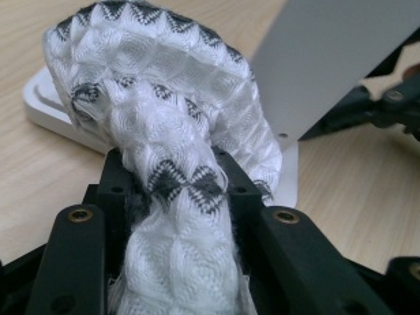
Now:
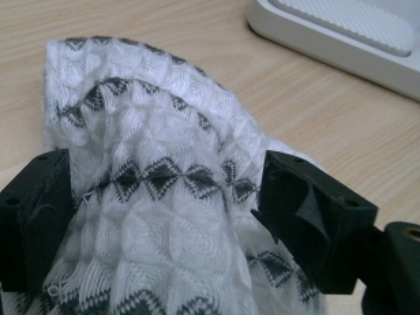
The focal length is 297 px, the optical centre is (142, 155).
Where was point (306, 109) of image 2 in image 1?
hidden
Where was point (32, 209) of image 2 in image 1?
on the gripper
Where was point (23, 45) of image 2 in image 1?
out of view
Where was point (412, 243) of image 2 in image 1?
on the gripper
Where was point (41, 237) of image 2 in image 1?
on the gripper
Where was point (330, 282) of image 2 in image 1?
on the gripper
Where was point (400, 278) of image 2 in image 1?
on the gripper
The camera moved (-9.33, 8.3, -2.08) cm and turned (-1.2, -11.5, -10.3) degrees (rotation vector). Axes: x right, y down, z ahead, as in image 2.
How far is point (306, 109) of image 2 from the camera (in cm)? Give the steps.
Same point in image 1: hidden, so can't triangulate
Depth by eye: about 16.2 cm
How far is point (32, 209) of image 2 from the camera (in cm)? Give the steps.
Same point in image 1: it moves with the camera, so can't triangulate
Depth by eye: about 6.7 cm
